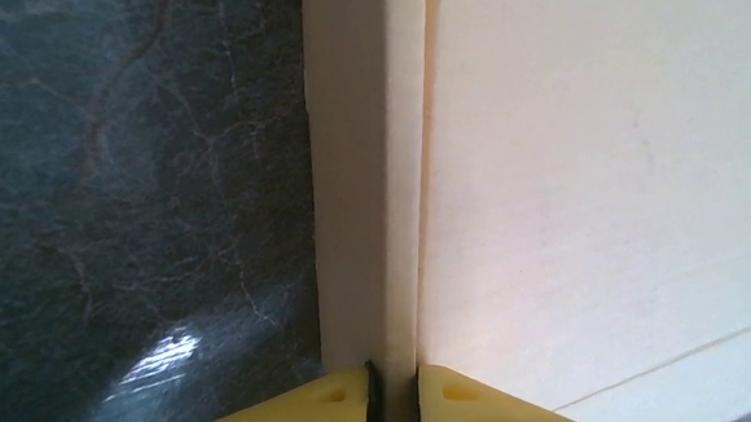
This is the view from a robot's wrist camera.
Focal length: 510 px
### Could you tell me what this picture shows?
It is a close-up of yellow gripper fingers on either side of a pale, cardboard-like edge, with a shiny dark veined surface on one side and a cream-white panel on the other.

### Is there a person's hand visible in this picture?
No, there is no hand in view.

### If the end effector should aim straight at the box seen at (598,150), what in-plane move is needed?
right by 1.7 in, then up by 1.4 in

### Along the tool's pointing axis, how far past the tip is the box seen at (598,150)?
1.2 in

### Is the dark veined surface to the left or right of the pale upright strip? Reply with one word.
Left

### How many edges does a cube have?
Twelve edges

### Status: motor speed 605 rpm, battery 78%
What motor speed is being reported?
The motor speed is 605 rpm.

